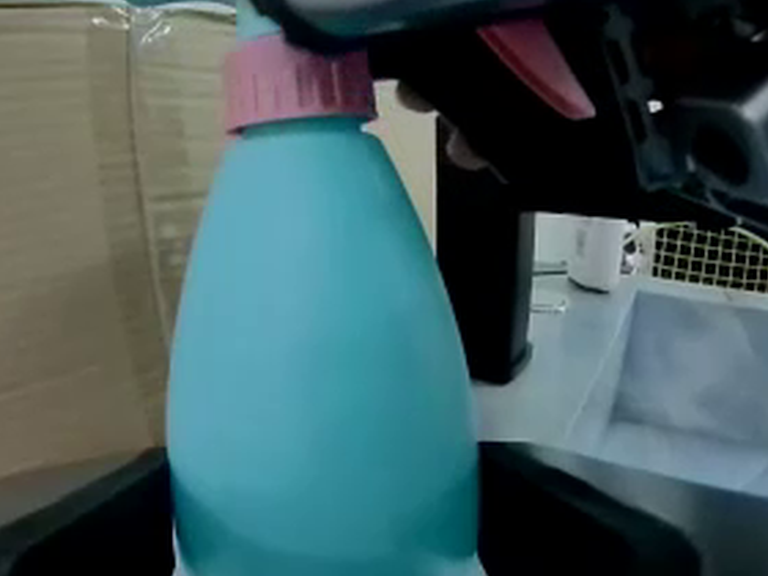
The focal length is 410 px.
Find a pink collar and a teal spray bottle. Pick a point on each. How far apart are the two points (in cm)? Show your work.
Pink collar: at (292, 83), depth ~ 6.5 cm
Teal spray bottle: at (319, 429), depth ~ 6.1 cm
Gap across the image ~ 5.5 cm
Depth gap = 6.5 - 6.1 = 0.4 cm
Total distance = sqrt(gap across the image**2 + depth gap**2) = sqrt(5.5**2 + 0.4**2) = 5.5 cm
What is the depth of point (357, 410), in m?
0.062
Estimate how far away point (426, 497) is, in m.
0.065
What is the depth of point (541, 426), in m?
0.187
